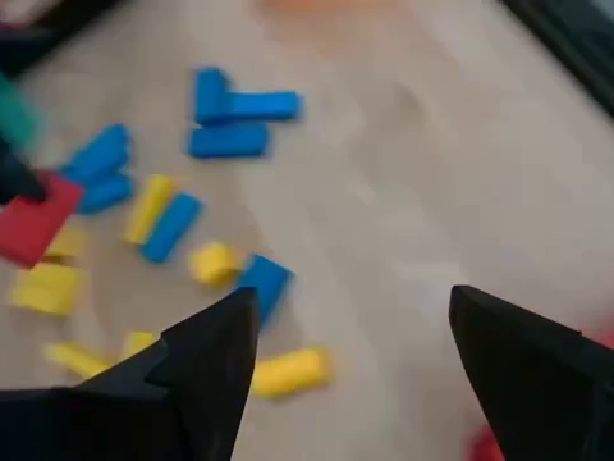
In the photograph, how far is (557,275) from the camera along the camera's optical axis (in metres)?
0.303

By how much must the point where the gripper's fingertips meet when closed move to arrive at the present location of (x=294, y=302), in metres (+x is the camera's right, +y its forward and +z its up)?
(-0.024, 0.258, -0.045)

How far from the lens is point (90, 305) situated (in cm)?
44.1

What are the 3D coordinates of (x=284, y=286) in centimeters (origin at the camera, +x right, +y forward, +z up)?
(-1.9, 36.4, -4.9)

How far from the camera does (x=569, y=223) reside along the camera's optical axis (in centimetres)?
31.1

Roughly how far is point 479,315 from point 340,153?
32.0 centimetres

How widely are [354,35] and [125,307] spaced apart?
367 mm

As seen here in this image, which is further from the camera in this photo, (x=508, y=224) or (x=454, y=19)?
(x=454, y=19)

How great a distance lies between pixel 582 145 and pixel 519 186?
0.190 ft

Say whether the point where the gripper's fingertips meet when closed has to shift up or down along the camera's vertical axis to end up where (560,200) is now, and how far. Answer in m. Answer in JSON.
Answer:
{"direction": "up", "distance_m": 0.043}

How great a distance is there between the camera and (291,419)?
338 mm

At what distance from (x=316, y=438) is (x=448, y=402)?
0.107 m

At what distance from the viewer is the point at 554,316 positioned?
11.66 inches

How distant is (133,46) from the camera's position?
0.542 meters

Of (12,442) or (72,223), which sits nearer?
(12,442)

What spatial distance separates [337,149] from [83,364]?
315 mm

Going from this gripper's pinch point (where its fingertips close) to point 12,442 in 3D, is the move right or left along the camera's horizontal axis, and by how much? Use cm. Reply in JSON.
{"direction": "left", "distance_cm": 3.9}

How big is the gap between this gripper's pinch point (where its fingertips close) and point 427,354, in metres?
0.237

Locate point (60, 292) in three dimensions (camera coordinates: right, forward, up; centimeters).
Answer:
(-26.0, 44.0, -6.6)

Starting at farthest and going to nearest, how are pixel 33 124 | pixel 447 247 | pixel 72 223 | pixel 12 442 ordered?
pixel 33 124, pixel 72 223, pixel 447 247, pixel 12 442

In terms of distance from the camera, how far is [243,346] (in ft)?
0.299

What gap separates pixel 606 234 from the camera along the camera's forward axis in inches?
11.80

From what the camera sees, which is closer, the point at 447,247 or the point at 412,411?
the point at 412,411

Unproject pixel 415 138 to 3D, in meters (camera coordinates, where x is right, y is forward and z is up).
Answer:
(0.098, 0.373, 0.083)

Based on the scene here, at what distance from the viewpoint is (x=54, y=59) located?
1.939 feet

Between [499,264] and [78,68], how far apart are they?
578 mm

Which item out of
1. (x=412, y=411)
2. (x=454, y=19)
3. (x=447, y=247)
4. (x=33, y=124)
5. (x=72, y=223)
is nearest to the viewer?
(x=412, y=411)
